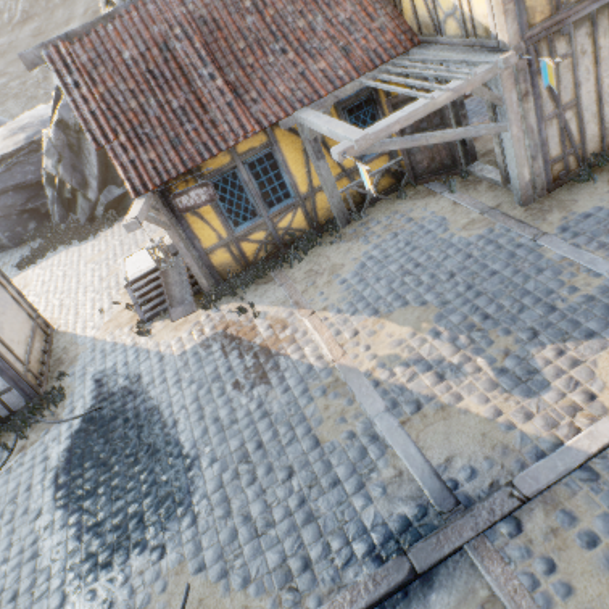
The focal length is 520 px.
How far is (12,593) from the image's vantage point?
769 centimetres

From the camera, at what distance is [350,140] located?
7.90 meters

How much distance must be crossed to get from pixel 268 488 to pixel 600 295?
18.0ft

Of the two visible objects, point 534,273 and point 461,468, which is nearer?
point 461,468

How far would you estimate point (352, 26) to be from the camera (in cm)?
1026

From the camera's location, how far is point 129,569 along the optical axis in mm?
7222

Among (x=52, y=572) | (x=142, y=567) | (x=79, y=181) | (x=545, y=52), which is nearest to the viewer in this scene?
(x=142, y=567)

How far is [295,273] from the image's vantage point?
11.1 m

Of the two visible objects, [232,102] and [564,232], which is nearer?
[564,232]

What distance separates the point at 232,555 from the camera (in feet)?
22.3

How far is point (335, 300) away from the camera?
9.87 m

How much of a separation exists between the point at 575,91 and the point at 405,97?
322cm

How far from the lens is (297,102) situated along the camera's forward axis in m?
9.97

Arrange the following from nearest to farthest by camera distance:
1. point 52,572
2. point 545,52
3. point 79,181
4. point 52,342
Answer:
point 52,572 → point 545,52 → point 52,342 → point 79,181

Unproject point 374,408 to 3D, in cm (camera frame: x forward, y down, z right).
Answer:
(761, 147, 101)

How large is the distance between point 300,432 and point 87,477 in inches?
152

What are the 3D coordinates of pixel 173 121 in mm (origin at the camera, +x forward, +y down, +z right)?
(10001, -3669, -2615)

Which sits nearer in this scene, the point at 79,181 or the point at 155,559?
the point at 155,559

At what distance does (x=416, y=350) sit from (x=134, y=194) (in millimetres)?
5925

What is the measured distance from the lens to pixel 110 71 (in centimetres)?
1004

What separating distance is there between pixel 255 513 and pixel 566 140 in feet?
27.3

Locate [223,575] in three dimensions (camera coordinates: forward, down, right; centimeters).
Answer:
(663, 331, -100)

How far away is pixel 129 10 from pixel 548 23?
26.3 feet
